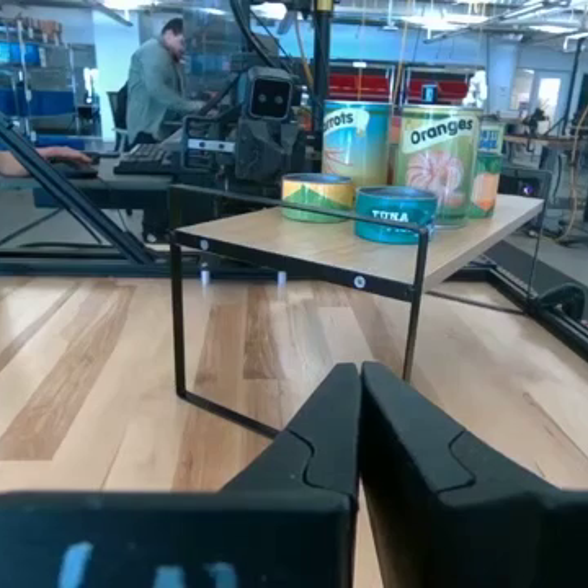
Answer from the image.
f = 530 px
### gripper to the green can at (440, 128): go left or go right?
right

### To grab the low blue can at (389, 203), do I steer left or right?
right

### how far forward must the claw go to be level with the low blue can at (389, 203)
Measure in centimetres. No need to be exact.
30

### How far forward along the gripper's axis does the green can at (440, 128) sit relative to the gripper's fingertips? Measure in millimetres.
357

